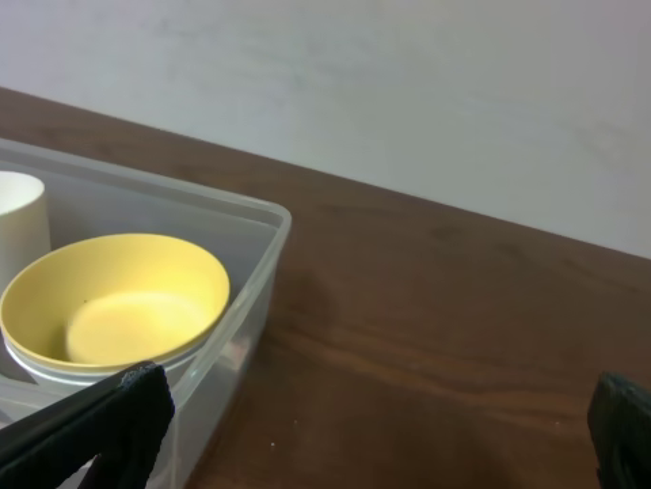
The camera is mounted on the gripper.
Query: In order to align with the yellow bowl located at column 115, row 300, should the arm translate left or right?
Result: Left.
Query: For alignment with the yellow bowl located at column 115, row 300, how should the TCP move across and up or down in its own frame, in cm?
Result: Left by 16.9 cm / down by 8.2 cm.
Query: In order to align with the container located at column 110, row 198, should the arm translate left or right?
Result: Left.
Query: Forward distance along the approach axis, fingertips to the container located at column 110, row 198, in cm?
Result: 22.7 cm.
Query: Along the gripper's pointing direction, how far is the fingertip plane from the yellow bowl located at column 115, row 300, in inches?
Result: 6.7 in.
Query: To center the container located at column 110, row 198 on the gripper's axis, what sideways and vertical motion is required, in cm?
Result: Left by 19.1 cm / down by 3.1 cm.
